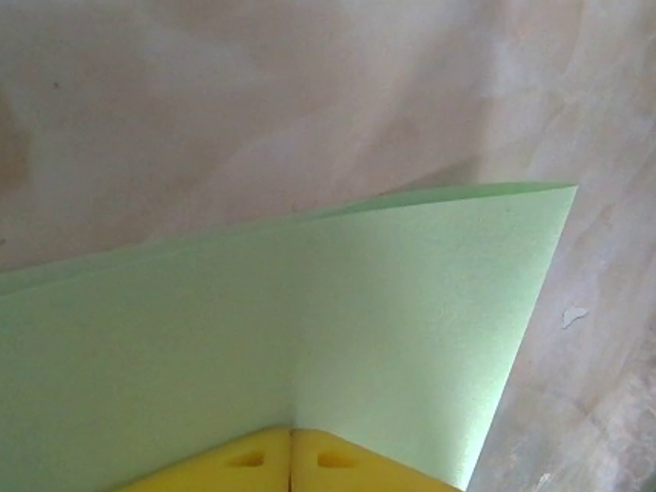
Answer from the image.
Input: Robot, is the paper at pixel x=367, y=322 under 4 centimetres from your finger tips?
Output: Yes
